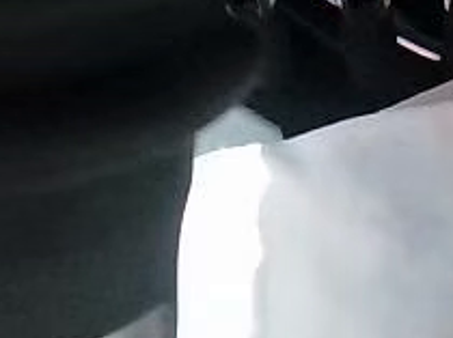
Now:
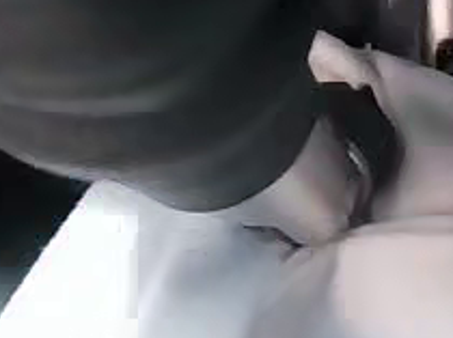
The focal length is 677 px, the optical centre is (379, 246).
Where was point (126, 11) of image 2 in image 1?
on the gripper
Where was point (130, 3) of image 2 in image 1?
on the gripper
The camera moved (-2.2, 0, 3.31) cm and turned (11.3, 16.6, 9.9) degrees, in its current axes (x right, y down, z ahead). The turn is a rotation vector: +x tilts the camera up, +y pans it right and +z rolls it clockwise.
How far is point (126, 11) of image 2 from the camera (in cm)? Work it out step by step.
Same point in image 1: it moves with the camera, so can't triangulate
Depth by eye ~ 5.6 cm
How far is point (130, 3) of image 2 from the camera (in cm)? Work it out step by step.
Same point in image 1: it moves with the camera, so can't triangulate
Depth by eye ~ 5.5 cm
